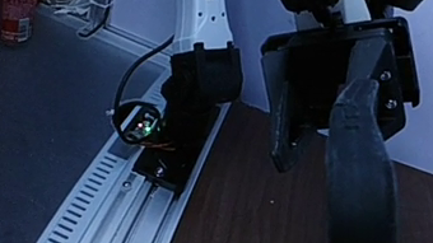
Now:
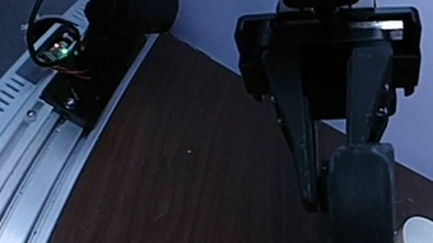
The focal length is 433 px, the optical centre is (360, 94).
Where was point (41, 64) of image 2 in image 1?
[129, 142]
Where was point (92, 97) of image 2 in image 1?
[178, 165]
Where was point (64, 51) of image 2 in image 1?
[147, 129]
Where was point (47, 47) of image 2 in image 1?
[132, 127]
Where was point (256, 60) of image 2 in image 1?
moved
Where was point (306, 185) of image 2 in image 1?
moved
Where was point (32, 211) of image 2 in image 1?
out of view
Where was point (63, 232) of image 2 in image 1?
out of view
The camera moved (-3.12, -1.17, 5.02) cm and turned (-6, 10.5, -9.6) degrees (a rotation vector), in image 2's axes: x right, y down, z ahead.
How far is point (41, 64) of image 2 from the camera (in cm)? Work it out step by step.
Same point in image 1: (129, 142)
Lens distortion: too large to triangulate
Depth ≈ 38.6 cm
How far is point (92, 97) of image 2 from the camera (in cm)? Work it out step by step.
Same point in image 1: (178, 165)
Lens distortion: too large to triangulate
Depth ≈ 41.5 cm
